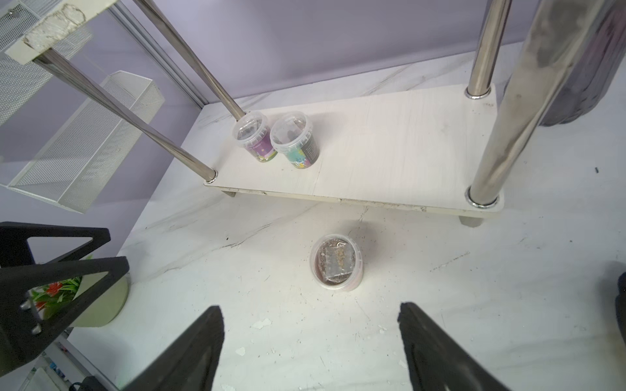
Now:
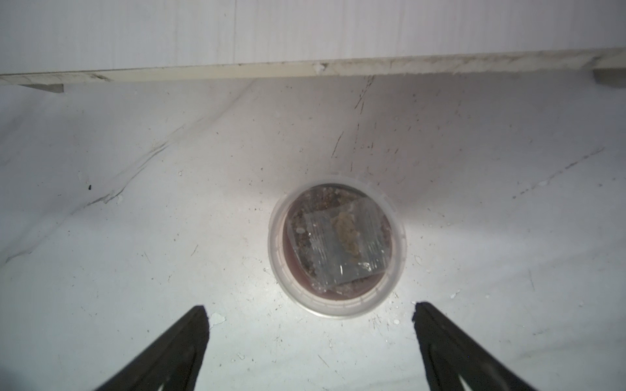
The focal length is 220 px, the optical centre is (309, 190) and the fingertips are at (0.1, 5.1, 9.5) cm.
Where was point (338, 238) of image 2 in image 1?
[336, 258]
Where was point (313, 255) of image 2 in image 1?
[325, 264]
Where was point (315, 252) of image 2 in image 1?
[327, 263]
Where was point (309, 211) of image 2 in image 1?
[327, 246]
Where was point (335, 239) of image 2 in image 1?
[335, 258]
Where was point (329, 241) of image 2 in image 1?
[332, 259]
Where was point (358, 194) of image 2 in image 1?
[346, 242]
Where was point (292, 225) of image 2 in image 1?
[320, 251]
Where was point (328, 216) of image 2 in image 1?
[334, 249]
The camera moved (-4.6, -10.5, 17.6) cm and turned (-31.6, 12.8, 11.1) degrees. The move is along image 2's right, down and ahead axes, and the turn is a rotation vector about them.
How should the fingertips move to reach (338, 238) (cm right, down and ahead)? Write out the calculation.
In image 1: (336, 258)
Lens distortion: small, but non-square pixels can throw off triangulation
Depth by eye: about 11.2 cm
Right of the camera = (x - centre x) * depth / focal length = (338 - 309) * 11.2 / 220 = 1.5 cm
Down from the camera = (y - centre y) * depth / focal length = (238 - 190) * 11.2 / 220 = 2.4 cm
Offset = (right, down, depth) - fingertips = (1.5, 2.4, 11.2) - (0.1, 5.1, 9.5) = (1.4, -2.7, 1.7) cm
Between the fingers? no
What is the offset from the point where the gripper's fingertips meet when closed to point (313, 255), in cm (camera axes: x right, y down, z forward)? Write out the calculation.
In image 1: (325, 264)
Lens distortion: small
With the camera's turn undone = (325, 264) rotated by (31.6, -12.8, -11.1) degrees = (277, 140)
Parallax in y = 140 - 255 = -115 px
Pixels from centre = 140 - 190 = -50 px
Depth = (focal length * move down - pixels from centre * move ahead) / parallax = (220 * (-10.5) - (-50) * 17.6) / (-115) = (-2310 - (-880)) / (-115) = -1430 / (-115) = 12.4 cm
Right of the camera: about 0.2 cm
Down from the camera: about 3.4 cm
Offset = (right, down, depth) - fingertips = (0.2, 3.4, 12.4) - (0.1, 5.1, 9.5) = (0.1, -1.7, 2.9) cm
Between the fingers? no
